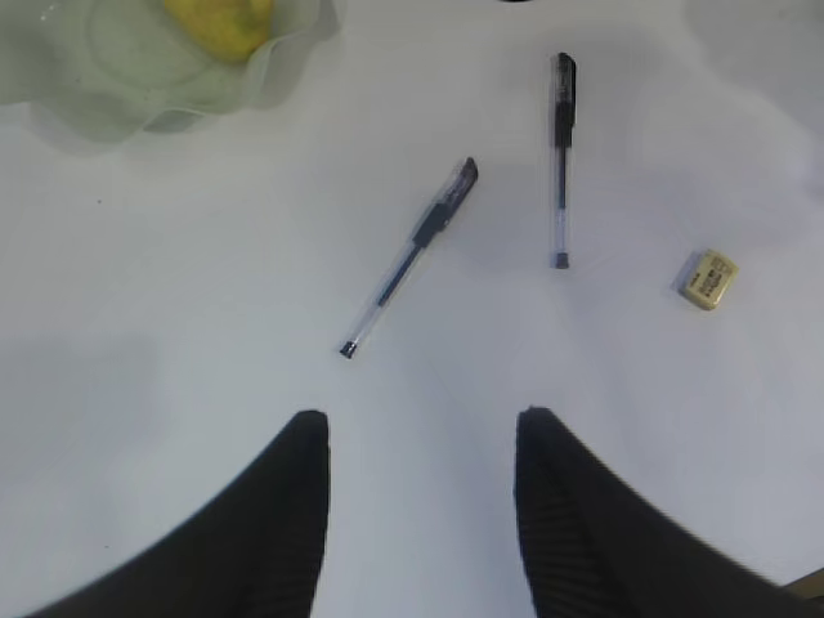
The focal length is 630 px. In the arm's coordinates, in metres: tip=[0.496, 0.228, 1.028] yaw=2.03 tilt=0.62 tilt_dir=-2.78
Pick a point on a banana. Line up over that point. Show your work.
Banana: pixel (222, 23)
Spot straight below the gripper: (387, 450)
Error right in the image ≈ -0.104 m
Error up in the image ≈ 0.243 m
Image right, in the arm's axes = (cos(yaw), sin(yaw)) = (cos(2.03), sin(2.03)) = (-0.443, 0.896)
Image up, in the arm's axes = (-sin(yaw), cos(yaw)) = (-0.896, -0.443)
Move = error right × image right + error up × image up = -0.104 × (-0.443, 0.896) + 0.243 × (-0.896, -0.443) = (-0.172, -0.201) m
New position = tip + move = (0.496, 0.228) + (-0.172, -0.201) = (0.324, 0.027) m
Length of the move = √((-0.172)² + (-0.201)²) = 0.265 m
Lined up before moving (within 0.02 m)? 0.265 ≥ 0.02, so no
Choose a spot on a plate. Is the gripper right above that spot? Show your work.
Plate: pixel (77, 90)
Spot straight below the gripper: (387, 450)
Error right in the image ≈ -0.201 m
Error up in the image ≈ 0.220 m
Image right, in the arm's axes = (cos(yaw), sin(yaw)) = (cos(2.03), sin(2.03)) = (-0.443, 0.896)
Image up, in the arm's axes = (-sin(yaw), cos(yaw)) = (-0.896, -0.443)
Move = error right × image right + error up × image up = -0.201 × (-0.443, 0.896) + 0.220 × (-0.896, -0.443) = (-0.108, -0.278) m
New position = tip + move = (0.496, 0.228) + (-0.108, -0.278) = (0.388, -0.050) m
Length of the move = √((-0.108)² + (-0.278)²) = 0.298 m
Lined up (within 0.02 m)? 0.298 ≥ 0.02, so no
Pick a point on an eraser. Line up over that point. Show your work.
Eraser: pixel (707, 278)
Spot straight below the gripper: (387, 450)
Error right in the image ≈ 0.197 m
Error up in the image ≈ 0.107 m
Image right, in the arm's axes = (cos(yaw), sin(yaw)) = (cos(2.03), sin(2.03)) = (-0.443, 0.896)
Image up, in the arm's axes = (-sin(yaw), cos(yaw)) = (-0.896, -0.443)
Move = error right × image right + error up × image up = 0.197 × (-0.443, 0.896) + 0.107 × (-0.896, -0.443) = (-0.183, 0.129) m
New position = tip + move = (0.496, 0.228) + (-0.183, 0.129) = (0.313, 0.357) m
Length of the move = √((-0.183)² + 0.129²) = 0.224 m
Lined up before moving (within 0.02 m)? 0.224 ≥ 0.02, so no
